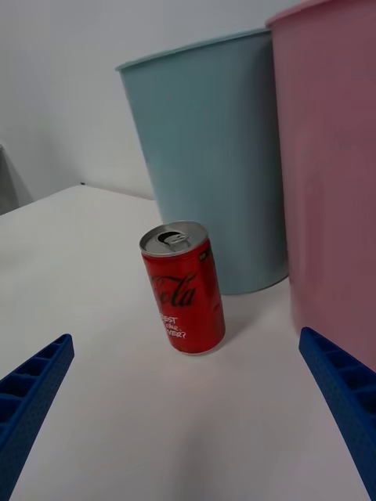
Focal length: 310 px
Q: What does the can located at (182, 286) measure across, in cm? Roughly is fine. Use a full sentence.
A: A grasp on the can located at (182, 286) requires a jaw opening of about 5 centimetres.
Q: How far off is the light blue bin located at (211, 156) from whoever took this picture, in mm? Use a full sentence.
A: From the viewpoint of this photo, the light blue bin located at (211, 156) is 245 millimetres away.
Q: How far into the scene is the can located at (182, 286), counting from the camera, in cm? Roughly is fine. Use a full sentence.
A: The distance from the camera to the can located at (182, 286) is 22 centimetres.
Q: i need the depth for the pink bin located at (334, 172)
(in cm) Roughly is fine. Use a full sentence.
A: Relative to the camera, the pink bin located at (334, 172) sits at a depth of 16 centimetres.
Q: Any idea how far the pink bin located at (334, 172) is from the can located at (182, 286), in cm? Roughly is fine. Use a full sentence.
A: Going straight from the pink bin located at (334, 172) to the can located at (182, 286) covers 12 centimetres.
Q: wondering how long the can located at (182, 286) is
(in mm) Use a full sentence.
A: Tip to tip, the can located at (182, 286) measures about 110 millimetres.
